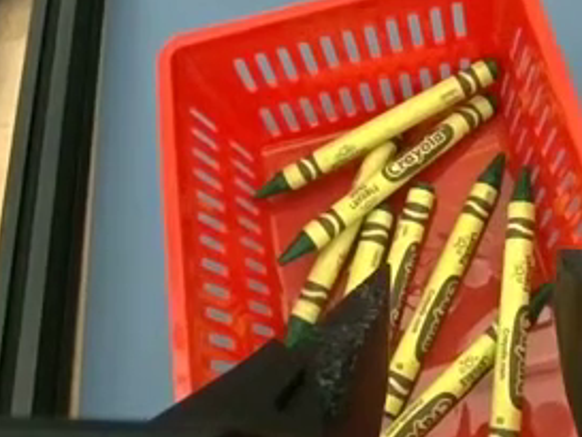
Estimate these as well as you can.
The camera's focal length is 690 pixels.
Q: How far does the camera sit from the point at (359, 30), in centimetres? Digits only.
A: 21.4
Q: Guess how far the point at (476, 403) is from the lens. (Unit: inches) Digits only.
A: 8.1
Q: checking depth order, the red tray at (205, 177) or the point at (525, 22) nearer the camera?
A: point at (525, 22)
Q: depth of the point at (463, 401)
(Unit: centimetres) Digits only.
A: 20.8
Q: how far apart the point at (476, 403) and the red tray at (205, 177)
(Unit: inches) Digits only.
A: 4.2
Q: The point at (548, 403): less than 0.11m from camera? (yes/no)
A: No
